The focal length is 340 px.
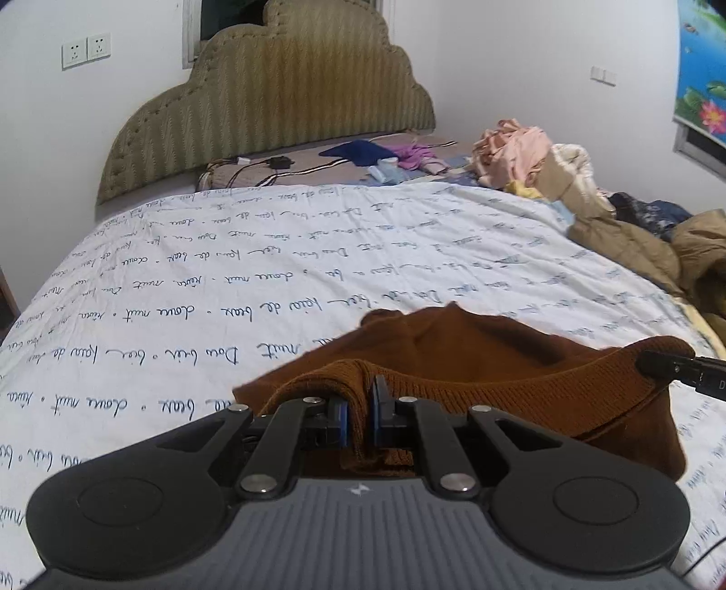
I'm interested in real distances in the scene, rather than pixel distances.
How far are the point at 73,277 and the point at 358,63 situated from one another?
1590 mm

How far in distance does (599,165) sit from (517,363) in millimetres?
2113

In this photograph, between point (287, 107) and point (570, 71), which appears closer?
point (287, 107)

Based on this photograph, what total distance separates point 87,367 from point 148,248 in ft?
0.849

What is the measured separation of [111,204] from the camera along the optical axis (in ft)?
2.924

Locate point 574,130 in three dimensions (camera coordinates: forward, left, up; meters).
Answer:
(1.648, -1.395, 1.094)

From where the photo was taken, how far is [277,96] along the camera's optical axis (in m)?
1.180

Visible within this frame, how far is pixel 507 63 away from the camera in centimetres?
169.5

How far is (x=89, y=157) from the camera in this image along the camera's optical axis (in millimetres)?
760

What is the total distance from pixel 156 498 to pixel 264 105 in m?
1.420

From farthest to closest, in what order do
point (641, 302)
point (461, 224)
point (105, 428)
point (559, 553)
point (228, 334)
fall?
point (461, 224) → point (641, 302) → point (228, 334) → point (105, 428) → point (559, 553)

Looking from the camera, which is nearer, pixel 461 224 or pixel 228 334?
pixel 228 334

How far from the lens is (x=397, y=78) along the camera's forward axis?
167.6 centimetres

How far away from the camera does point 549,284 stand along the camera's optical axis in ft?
1.544

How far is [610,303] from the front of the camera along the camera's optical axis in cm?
42.8

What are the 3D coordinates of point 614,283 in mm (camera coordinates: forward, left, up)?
(464, -444, 30)

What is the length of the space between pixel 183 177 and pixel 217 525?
1.278m

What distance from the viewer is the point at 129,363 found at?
29.4cm

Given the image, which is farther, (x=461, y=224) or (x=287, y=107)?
(x=287, y=107)

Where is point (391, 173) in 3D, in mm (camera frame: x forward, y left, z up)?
(1008, -105, 399)

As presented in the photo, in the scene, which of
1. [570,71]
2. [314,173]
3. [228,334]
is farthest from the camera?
[570,71]

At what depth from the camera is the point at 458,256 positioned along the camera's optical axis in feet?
1.790

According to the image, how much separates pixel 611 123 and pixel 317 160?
186.6cm
